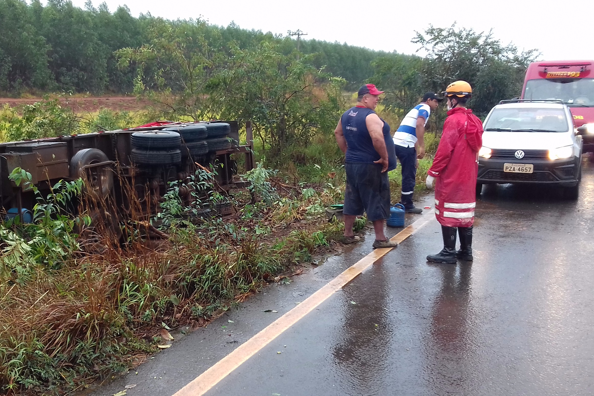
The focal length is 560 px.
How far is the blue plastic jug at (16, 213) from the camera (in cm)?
626.6
